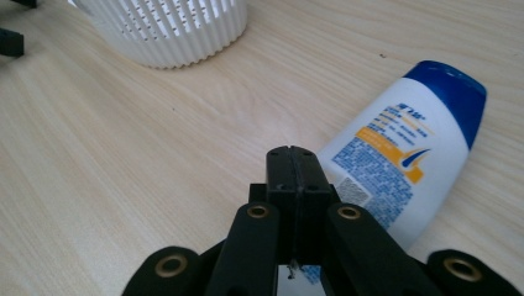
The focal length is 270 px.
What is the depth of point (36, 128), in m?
0.211
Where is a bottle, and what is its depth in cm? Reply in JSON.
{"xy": [408, 151], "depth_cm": 12.4}
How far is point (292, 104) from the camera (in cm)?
19.0
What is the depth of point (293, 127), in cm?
18.0
